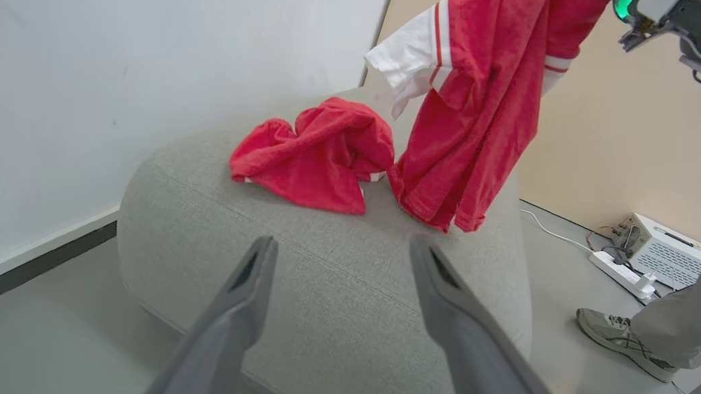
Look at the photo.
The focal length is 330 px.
The spot at 593,323 is how far from the camera? Tell me briefly.
Answer:
Depth: 781 mm.
Find a white box. Give the pixel, then the depth in mm.
Answer:
660,248, 1031 mm
Determine whether the spot at 301,89 is located at a distance greater than 2000 mm from the camera.
Answer:
no
Tell me which of the power strip seen at 619,269 and the spot at 346,66 sits nearer to the lens. Tell me briefly.
Answer:
Should be the power strip seen at 619,269.
